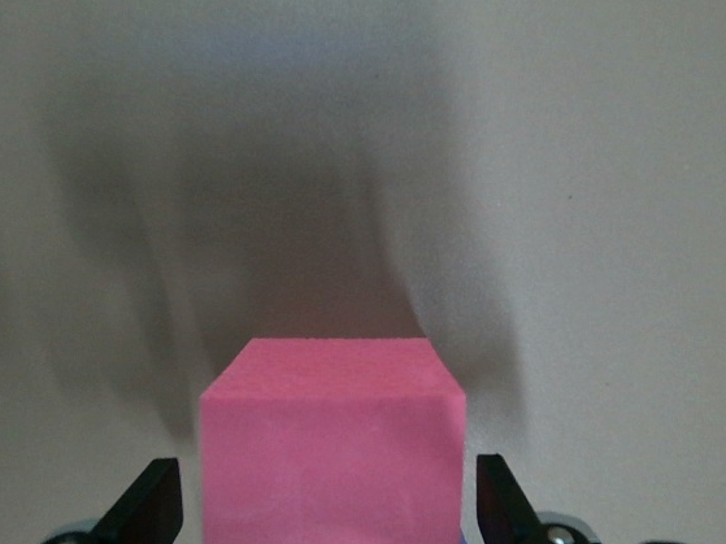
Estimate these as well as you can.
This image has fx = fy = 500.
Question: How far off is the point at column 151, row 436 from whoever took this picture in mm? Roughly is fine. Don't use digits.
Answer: One hundred sixty-eight millimetres

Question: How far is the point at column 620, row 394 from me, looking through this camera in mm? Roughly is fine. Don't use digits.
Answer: One hundred seventy-one millimetres

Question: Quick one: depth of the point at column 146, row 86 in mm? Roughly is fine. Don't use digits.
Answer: One hundred fifty-seven millimetres

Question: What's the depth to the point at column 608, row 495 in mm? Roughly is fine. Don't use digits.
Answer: One hundred seventy-five millimetres

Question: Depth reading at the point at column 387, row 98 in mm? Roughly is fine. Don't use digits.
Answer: One hundred fifty-nine millimetres

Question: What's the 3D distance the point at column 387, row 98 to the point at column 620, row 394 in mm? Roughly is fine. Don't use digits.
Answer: One hundred twenty-seven millimetres

